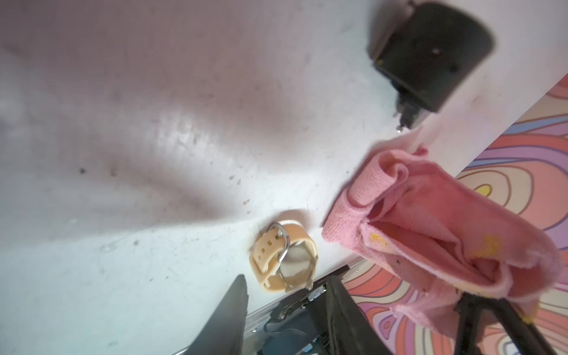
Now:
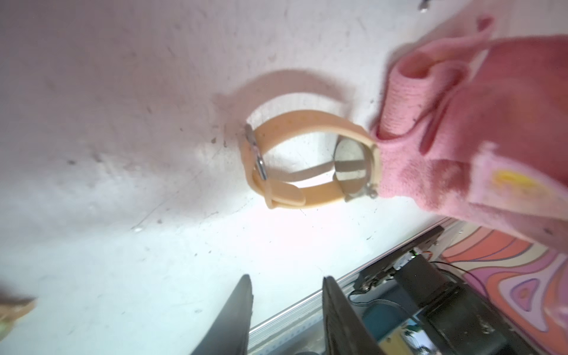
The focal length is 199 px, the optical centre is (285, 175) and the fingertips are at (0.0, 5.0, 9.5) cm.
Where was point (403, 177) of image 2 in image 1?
[351, 232]
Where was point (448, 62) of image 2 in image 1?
[401, 165]
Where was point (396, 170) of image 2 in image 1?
[352, 228]
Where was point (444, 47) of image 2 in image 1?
[401, 155]
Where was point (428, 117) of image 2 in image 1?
[379, 195]
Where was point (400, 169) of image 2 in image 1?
[353, 228]
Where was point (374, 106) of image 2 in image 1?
[348, 176]
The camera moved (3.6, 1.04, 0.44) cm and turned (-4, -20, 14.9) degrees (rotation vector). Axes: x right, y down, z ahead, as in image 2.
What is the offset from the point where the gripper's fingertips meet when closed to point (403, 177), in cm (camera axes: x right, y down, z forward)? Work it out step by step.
Match in image 1: (351, 232)
Lens distortion: small
Without the rotation = (351, 232) rotated by (4, 20, -14.9) degrees = (454, 195)
Disparity in x = 454 - 403 = 51 px
Pixels from centre = 454 - 285 = 169 px
Depth = (focal length × move right - pixels from centre × move ahead) / disparity = (199 × 3.6 - 169 × 0.44) / 51 = (716.4 - 74.36) / 51 = 642.04 / 51 = 12.6 cm
Right of the camera = (x - centre x) × depth / focal length = (403 - 285) × 12.6 / 199 = 7.5 cm
Down from the camera = (y - centre y) × depth / focal length = (177 - 175) × 12.6 / 199 = 0.1 cm
From the fingertips = (right, down, depth) - fingertips = (7.5, 0.1, 12.6) - (0.0, 5.0, 9.5) = (7.5, -4.9, 3.1) cm
Would the fingertips close on that exact spot? no
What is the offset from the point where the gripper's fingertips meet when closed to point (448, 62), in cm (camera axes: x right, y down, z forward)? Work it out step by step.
Match in image 1: (401, 165)
Lens distortion: small
Without the rotation = (401, 165) rotated by (4, 20, -14.9) degrees = (514, 94)
Disparity in x = 514 - 448 = 66 px
Pixels from centre = 514 - 285 = 229 px
Depth = (focal length × move right - pixels from centre × move ahead) / disparity = (199 × 3.6 - 229 × 0.44) / 66 = (716.4 - 100.76) / 66 = 615.64 / 66 = 9.3 cm
Right of the camera ≈ 7.7 cm
Down from the camera ≈ -5.0 cm
From the fingertips = (right, down, depth) - fingertips = (7.7, -5.0, 9.3) - (0.0, 5.0, 9.5) = (7.7, -10.0, -0.2) cm
Would the fingertips close on that exact spot? no
